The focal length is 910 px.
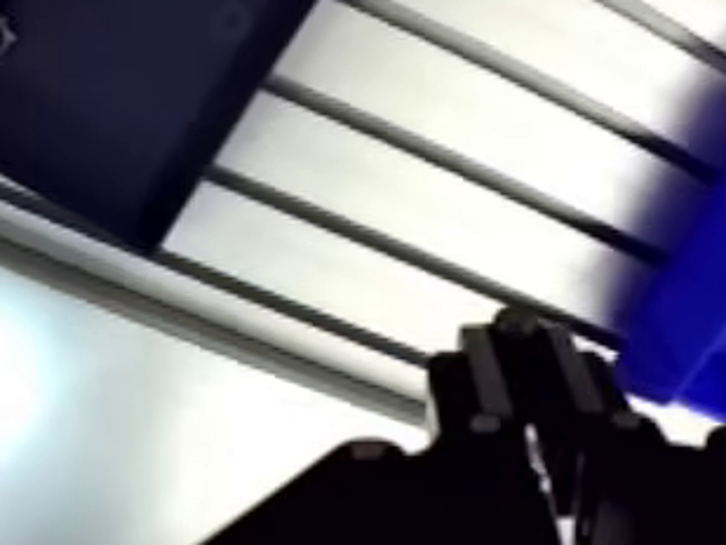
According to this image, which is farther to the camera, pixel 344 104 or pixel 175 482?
pixel 175 482

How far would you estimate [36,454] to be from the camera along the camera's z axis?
1.519 feet

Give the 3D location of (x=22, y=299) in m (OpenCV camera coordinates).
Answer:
(-0.166, 0.013, 0.420)

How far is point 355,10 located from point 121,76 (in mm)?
105

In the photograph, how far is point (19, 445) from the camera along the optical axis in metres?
0.459

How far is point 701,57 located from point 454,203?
0.137 meters

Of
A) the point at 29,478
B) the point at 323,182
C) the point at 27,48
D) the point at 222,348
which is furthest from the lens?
the point at 29,478

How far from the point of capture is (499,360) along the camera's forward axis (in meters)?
0.163

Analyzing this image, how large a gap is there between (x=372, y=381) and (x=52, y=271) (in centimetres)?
17.0

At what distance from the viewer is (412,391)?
0.466 meters

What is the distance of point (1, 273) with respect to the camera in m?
0.413

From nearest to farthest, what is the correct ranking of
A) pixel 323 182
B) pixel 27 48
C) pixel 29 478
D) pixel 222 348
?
pixel 27 48
pixel 323 182
pixel 222 348
pixel 29 478

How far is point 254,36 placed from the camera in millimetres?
369

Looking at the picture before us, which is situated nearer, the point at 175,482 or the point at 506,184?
the point at 506,184

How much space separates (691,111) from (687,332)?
0.337 feet

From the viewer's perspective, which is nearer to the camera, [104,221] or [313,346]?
[104,221]

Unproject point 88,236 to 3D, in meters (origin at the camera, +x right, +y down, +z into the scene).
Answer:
(-0.132, -0.017, 0.419)

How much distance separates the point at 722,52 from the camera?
384mm

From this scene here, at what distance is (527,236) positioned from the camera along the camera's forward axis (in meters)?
0.425

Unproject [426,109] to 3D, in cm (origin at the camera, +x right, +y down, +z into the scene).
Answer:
(2.8, -7.2, 39.5)

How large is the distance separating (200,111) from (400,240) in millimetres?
111

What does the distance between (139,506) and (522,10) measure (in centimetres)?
32.8

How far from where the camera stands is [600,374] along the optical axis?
0.522 feet
